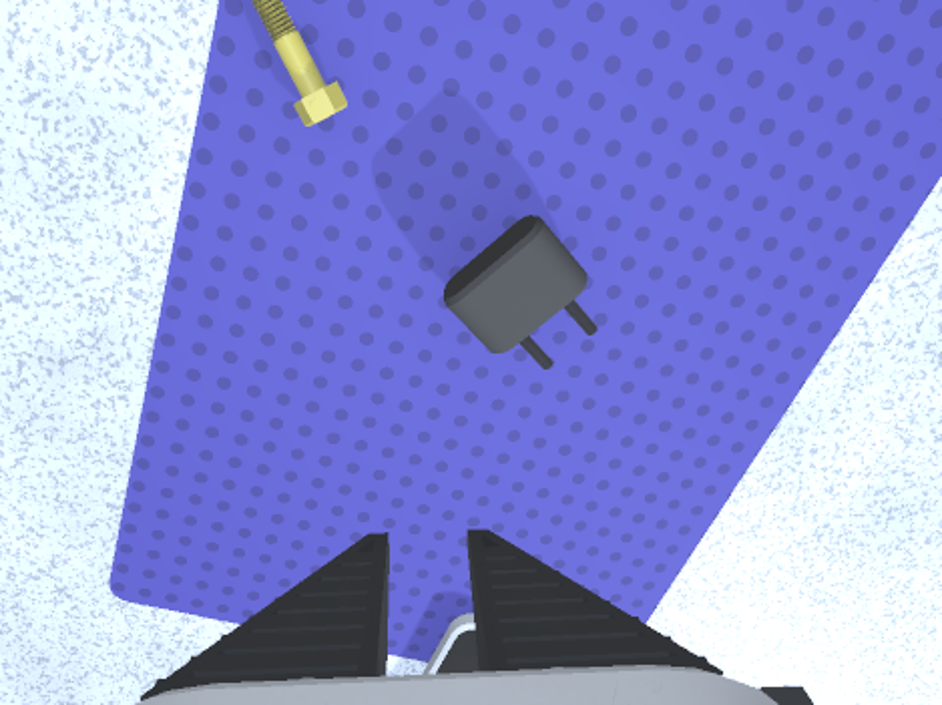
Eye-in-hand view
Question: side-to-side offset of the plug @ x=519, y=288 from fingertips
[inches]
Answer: right by 1.2

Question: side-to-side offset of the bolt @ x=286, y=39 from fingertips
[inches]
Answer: left by 1.5

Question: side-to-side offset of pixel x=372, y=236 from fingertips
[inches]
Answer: left by 0.6

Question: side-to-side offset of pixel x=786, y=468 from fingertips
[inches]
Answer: right by 5.8

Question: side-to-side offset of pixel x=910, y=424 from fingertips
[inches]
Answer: right by 7.6

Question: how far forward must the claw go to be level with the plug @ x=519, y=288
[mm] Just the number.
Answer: 68

